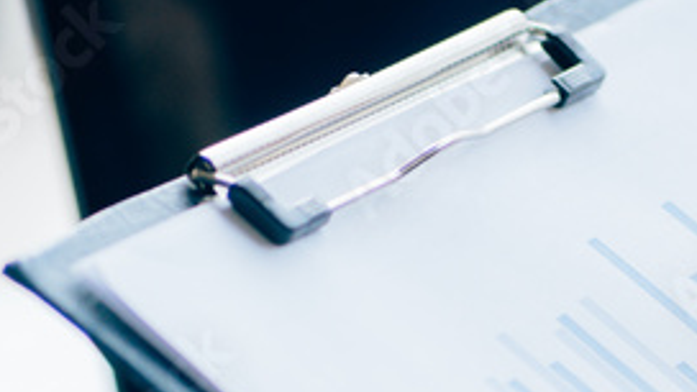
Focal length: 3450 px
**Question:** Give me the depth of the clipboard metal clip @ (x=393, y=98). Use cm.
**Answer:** Estimated at 75.2 cm.

